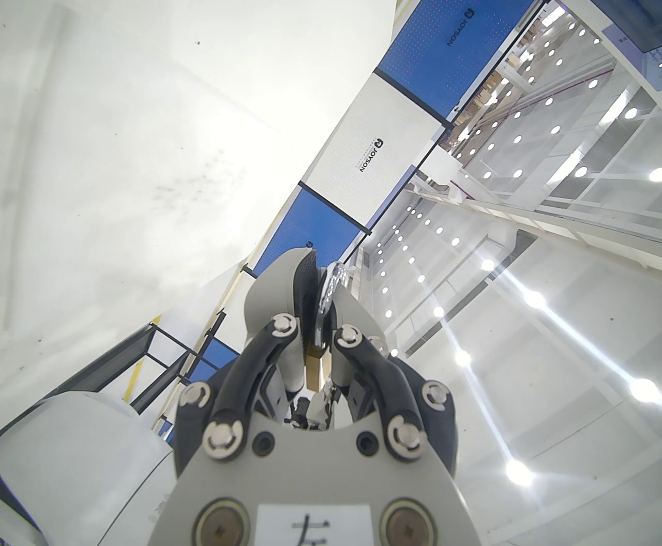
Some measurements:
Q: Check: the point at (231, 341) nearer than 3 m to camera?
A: Nope.
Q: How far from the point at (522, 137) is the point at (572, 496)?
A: About 11.20 m, straight-line.
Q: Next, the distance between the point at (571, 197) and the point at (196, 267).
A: Close to 10.24 m.
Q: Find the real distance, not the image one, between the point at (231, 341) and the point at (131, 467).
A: They're about 4.87 m apart.
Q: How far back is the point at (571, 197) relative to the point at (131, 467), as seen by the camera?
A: 6.53 m behind.
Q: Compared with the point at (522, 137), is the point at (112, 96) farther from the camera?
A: Nope.
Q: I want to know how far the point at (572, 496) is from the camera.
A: Around 4.55 m.
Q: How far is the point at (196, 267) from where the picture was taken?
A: The point at (196, 267) sits about 0.40 m away.
